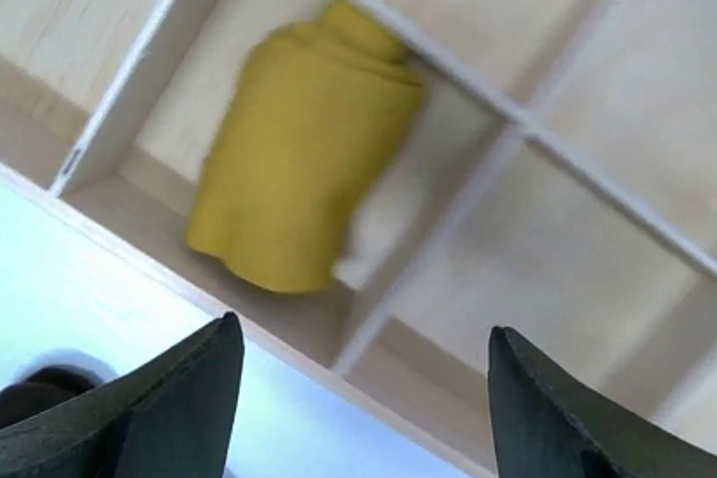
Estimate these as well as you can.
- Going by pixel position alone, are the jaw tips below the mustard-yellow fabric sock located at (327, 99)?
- Yes.
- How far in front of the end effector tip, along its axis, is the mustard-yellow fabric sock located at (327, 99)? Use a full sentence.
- Counting only the direction the gripper points, the mustard-yellow fabric sock located at (327, 99) is ahead of the jaw tips by 88mm.
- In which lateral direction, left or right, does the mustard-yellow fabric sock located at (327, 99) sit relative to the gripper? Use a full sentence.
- Compared with the jaws, the mustard-yellow fabric sock located at (327, 99) is off to the left.
